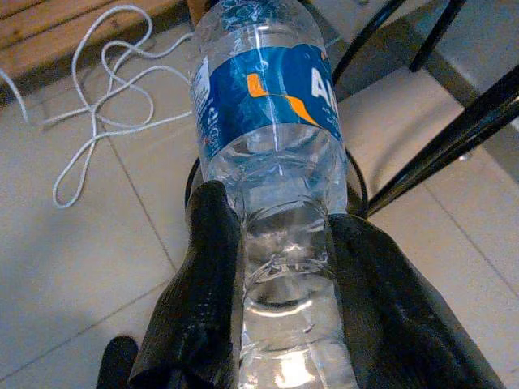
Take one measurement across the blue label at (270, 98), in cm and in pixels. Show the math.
Real size ≈ 5.3 cm
Edge pixels: (196, 109), (331, 90)
Apparent size = √((331 − 196)² + (109 − 90)²) = 136 px
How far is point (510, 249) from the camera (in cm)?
66.7
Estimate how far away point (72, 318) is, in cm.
63.2
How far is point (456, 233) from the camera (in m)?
0.684
